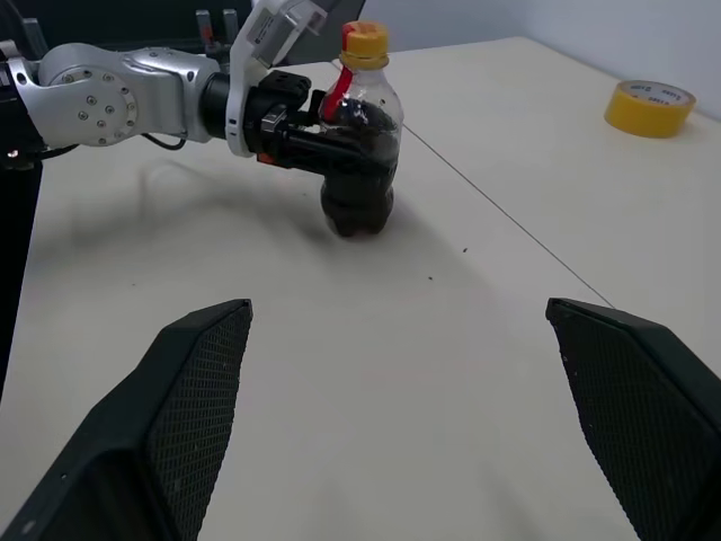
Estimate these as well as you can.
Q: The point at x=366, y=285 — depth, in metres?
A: About 0.333 metres
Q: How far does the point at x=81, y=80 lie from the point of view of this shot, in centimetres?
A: About 29.9 centimetres
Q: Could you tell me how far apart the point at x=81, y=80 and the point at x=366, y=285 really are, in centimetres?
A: About 24.5 centimetres
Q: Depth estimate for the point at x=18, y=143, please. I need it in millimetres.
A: About 299 millimetres
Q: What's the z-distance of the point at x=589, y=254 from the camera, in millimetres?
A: About 365 millimetres
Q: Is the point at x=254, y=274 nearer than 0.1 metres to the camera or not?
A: No
